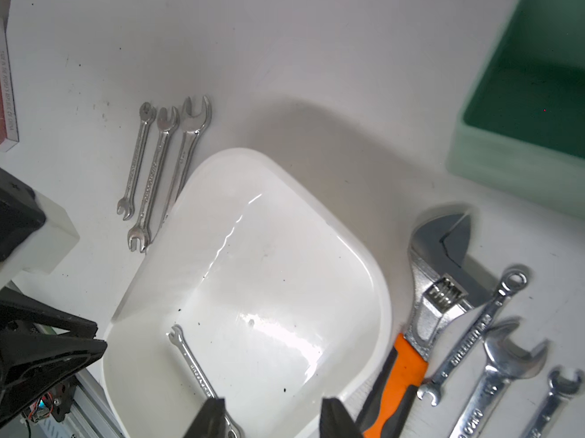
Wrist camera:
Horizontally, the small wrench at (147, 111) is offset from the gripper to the left.
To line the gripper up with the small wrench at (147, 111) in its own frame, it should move 12 centimeters left and 6 centimeters up.
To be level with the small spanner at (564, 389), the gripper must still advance 5 centimeters.
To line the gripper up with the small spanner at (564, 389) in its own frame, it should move 17 centimeters right and 5 centimeters down.
